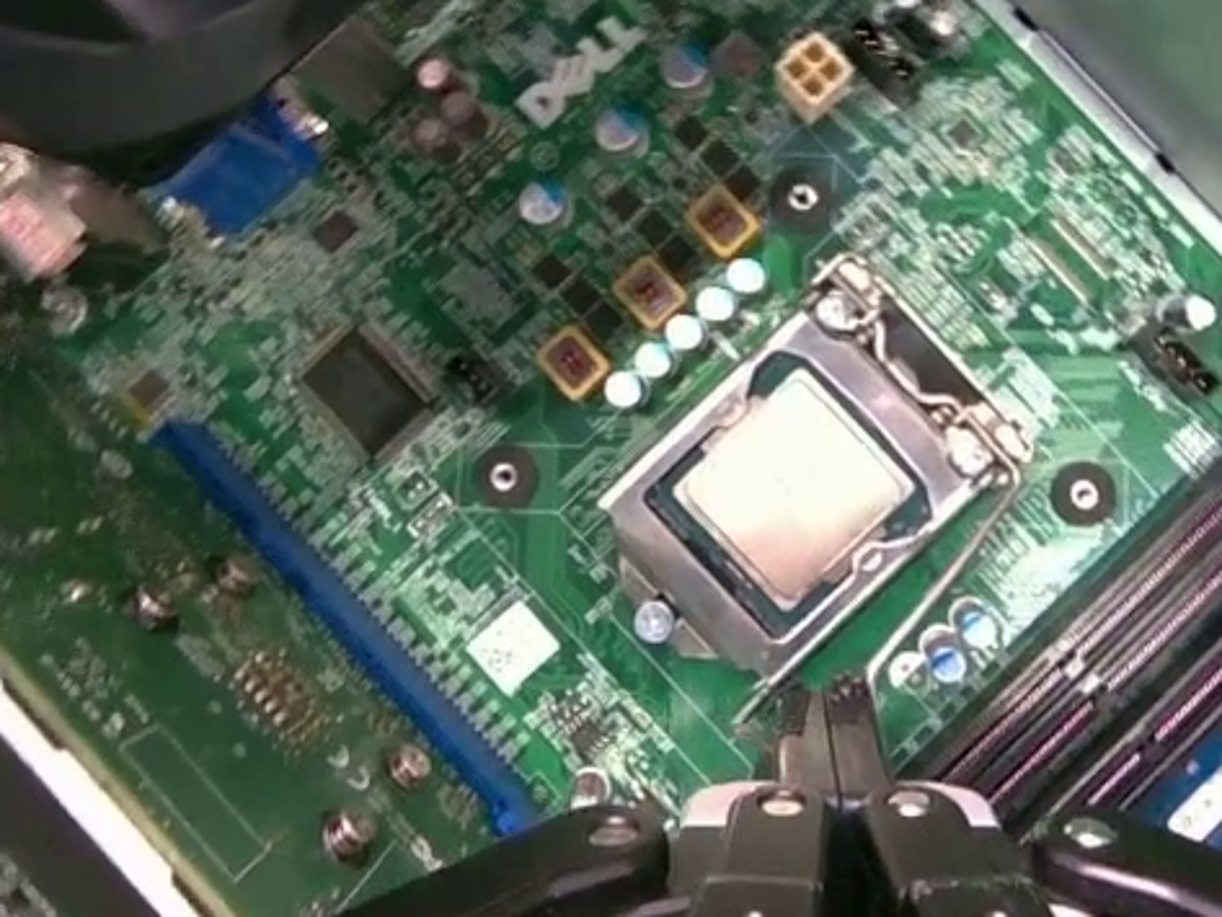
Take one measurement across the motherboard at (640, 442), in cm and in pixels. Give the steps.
Physical size ~ 18.1 cm
Edge pixels: (171, 855), (1054, 79)
Size in pixels = sqrt((1054 - 171)**2 + (855 - 79)**2) = 1176 px
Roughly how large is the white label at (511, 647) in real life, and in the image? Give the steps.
Physical size ~ 1.4 cm
Edge pixels: (486, 671), (541, 620)
Size in pixels = sqrt((541 - 486)**2 + (671 - 620)**2) = 75 px
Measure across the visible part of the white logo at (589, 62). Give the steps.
Physical size ~ 2.6 cm
Edge pixels: (528, 118), (629, 26)
Size in pixels = sqrt((629 - 528)**2 + (118 - 26)**2) = 137 px
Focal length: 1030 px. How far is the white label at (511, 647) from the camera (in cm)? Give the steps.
Depth = focal length * physical size / size in pixels = 1030 * 1.4 / 75 = 19.2 cm
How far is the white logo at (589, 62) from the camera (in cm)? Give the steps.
Depth = focal length * physical size / size in pixels = 1030 * 2.6 / 137 = 19.5 cm
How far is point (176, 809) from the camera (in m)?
0.12
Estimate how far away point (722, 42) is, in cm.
19.0
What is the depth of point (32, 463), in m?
0.14
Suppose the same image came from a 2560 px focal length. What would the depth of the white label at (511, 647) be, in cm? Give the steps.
Depth = focal length * physical size / size in pixels = 2560 * 1.4 / 75 = 47.8 cm
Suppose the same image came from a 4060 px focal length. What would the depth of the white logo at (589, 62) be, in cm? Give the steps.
Depth = focal length * physical size / size in pixels = 4060 * 2.6 / 137 = 77.1 cm
